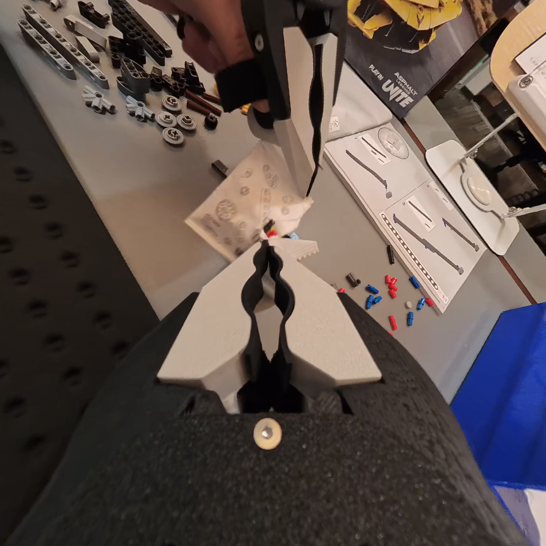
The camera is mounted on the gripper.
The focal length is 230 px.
Input: please estimate depth for the counter seen at (162, 182)
Answer in millimetres. Leave out the unit.
Output: 205
Input: Determine whether the bag seen at (234, 206) is positioned at a distance of less than 80 millimetres from the camera. Return a boolean.
Output: False
Input: how much deeper in the frame is the surface at (498, 161) than the surface at (239, 253)
Answer in millimetres. Leave out the unit.
Output: 2238
Input: Find the depth of the surface at (76, 178). Answer in millimetres. Leave out the unit.
Output: 170
